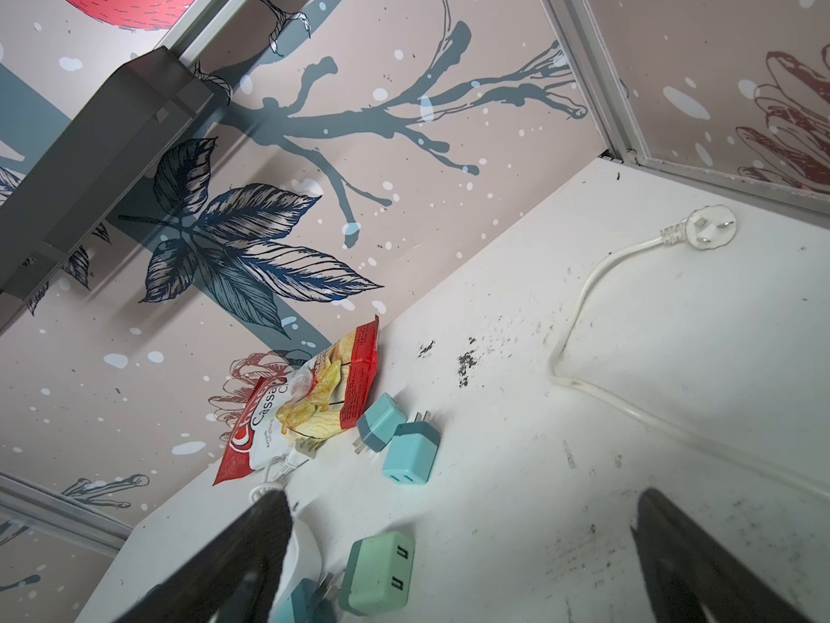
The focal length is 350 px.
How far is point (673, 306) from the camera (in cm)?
26.6
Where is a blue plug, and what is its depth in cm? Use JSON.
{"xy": [414, 444], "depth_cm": 30.7}
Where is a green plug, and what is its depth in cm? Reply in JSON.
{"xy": [379, 565], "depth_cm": 24.8}
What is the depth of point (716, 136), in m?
0.37
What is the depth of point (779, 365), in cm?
19.7
